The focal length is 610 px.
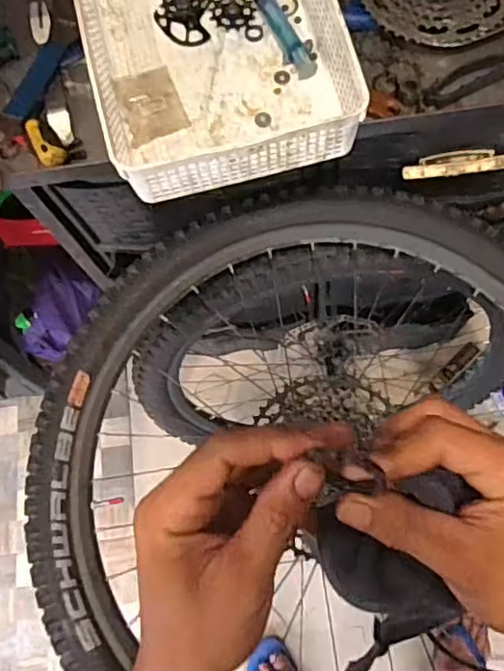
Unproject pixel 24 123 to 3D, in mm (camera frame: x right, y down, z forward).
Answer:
(-242, -227, 657)

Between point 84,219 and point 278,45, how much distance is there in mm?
339

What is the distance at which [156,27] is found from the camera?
2.205 feet

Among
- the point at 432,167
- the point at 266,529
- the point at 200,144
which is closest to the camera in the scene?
the point at 266,529

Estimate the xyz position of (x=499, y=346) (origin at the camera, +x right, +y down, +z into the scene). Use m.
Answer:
(0.470, 0.019, 1.138)

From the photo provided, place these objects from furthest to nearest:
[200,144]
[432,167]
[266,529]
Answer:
1. [432,167]
2. [200,144]
3. [266,529]

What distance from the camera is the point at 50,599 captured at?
0.691 metres

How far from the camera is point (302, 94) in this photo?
25.35 inches

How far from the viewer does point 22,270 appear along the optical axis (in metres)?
1.353

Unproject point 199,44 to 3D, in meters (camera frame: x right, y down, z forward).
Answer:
(-0.057, -0.322, 0.664)

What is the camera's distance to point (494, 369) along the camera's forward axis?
1156 millimetres

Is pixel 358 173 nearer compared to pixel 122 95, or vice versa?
pixel 122 95

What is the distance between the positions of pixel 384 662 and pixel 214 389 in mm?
667

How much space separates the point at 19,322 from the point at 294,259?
73.1cm

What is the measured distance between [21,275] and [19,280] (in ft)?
0.038

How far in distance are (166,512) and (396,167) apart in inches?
23.19

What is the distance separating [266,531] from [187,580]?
0.134 ft

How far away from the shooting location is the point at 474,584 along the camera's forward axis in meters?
0.287

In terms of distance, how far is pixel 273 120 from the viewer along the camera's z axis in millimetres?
635

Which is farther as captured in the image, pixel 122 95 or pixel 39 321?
pixel 39 321

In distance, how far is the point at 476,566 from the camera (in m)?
0.284

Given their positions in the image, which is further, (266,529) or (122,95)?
(122,95)

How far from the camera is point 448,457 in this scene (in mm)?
286
